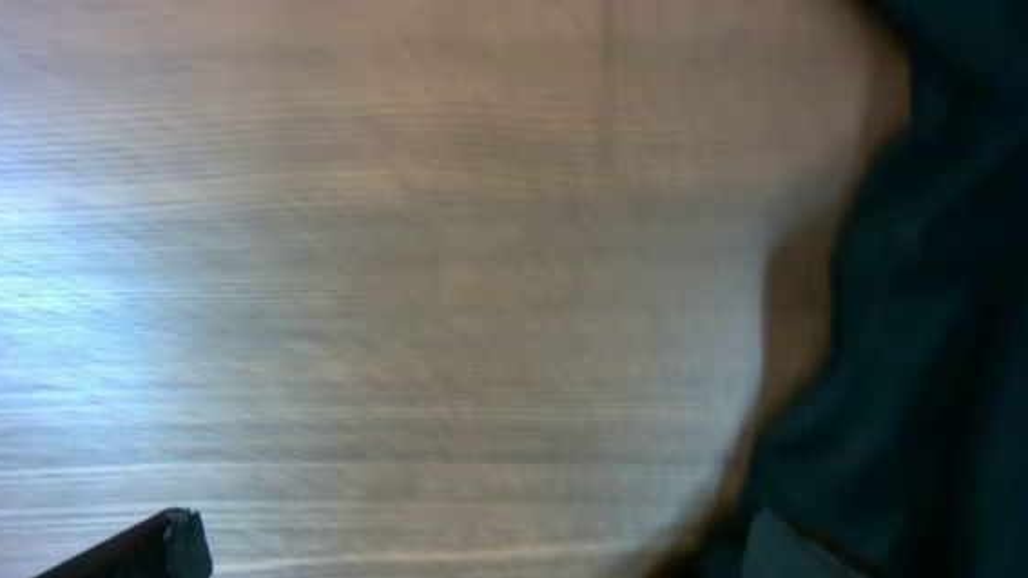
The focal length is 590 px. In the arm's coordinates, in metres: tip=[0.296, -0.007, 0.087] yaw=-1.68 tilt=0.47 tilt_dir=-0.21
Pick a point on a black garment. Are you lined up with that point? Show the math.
Black garment: at (907, 459)
Spot straight below the gripper: (461, 440)
Gap right in the image ≈ 0.152 m
Gap up in the image ≈ -0.006 m
Image right, in the arm's axes = (cos(yaw), sin(yaw)) = (cos(-1.68), sin(-1.68)) = (-0.109, -0.994)
Image up, in the arm's axes = (-sin(yaw), cos(yaw)) = (0.994, -0.109)
Move = gap right × image right + gap up × image up = 0.152 × (-0.109, -0.994) + (-0.006) × (0.994, -0.109) = (-0.023, -0.150) m
Goal = tip + move = (0.296, -0.007) + (-0.023, -0.150) = (0.273, -0.157) m
Length of the move = √((-0.023)² + (-0.150)²) = 0.152 m
Lined up (within 0.02 m)? 0.152 ≥ 0.02, so no
